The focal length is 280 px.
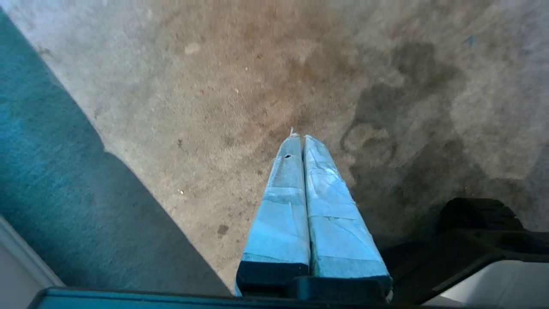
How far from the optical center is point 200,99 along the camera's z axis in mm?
500

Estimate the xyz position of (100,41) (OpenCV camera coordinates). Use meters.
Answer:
(-0.308, -0.208, 0.488)

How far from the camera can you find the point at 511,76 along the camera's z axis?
48.0 cm

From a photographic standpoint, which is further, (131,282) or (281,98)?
(131,282)

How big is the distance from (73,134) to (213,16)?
0.340m

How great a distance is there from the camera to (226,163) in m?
0.518

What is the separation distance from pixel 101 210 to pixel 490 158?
741mm

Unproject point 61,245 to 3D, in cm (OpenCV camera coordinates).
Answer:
(-42.6, 17.3, 55.5)

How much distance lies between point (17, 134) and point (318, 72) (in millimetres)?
571

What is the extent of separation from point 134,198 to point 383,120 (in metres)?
0.488

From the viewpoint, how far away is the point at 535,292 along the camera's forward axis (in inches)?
11.14

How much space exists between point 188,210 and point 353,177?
319 millimetres

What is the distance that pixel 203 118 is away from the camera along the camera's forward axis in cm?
50.5

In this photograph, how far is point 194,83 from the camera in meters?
0.495

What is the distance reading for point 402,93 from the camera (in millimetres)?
489

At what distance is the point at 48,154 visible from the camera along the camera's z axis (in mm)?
525

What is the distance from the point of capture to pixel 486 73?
480 millimetres

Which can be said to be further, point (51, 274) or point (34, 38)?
point (34, 38)

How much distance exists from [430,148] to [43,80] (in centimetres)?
71.5

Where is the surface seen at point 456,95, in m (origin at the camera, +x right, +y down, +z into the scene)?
(0.321, -0.112, 0.488)
